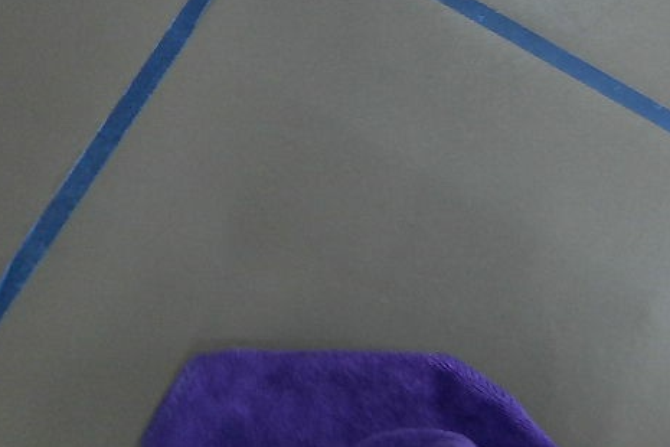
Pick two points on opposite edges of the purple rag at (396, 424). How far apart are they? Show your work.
Physical size ≈ 15.6 cm
Endpoints: (150, 424), (533, 424)
Apparent size = 533 − 150 = 383 px
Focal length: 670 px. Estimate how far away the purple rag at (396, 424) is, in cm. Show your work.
Depth = focal length × physical size ÷ apparent size = 670 × 15.6 ÷ 383 = 27.3 cm
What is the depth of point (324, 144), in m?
0.296
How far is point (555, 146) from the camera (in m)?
0.313
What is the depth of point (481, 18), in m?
0.318
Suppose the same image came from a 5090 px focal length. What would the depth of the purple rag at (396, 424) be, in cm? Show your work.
Depth = focal length × physical size ÷ apparent size = 5090 × 15.6 ÷ 383 = 207.3 cm
